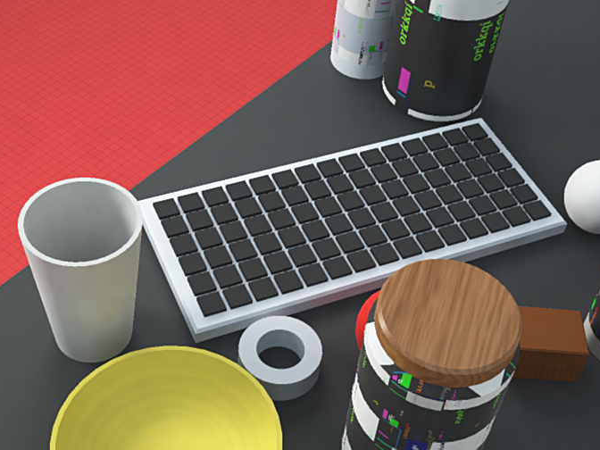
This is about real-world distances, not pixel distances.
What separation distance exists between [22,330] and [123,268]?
0.120m

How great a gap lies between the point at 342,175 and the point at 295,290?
0.121 meters

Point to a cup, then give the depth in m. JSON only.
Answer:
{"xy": [86, 288], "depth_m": 0.590}

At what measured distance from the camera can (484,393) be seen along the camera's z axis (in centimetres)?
50.9

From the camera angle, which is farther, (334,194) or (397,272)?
(334,194)

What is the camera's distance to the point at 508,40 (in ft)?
3.089

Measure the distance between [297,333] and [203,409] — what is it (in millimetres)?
81

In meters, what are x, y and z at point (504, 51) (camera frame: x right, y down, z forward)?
(0.191, -0.162, 0.929)

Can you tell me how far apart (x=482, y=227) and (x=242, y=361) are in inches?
8.64

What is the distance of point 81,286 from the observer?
587mm

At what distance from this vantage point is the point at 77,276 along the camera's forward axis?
57.9cm

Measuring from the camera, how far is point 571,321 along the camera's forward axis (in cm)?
66.9

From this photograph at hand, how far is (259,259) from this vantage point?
27.86 inches

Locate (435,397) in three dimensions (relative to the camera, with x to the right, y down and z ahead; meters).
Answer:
(0.069, 0.088, 0.506)

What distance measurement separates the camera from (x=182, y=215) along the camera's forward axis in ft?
2.410

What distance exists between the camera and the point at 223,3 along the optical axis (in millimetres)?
2433

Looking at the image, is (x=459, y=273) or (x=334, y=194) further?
(x=334, y=194)

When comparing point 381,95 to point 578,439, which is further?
point 381,95
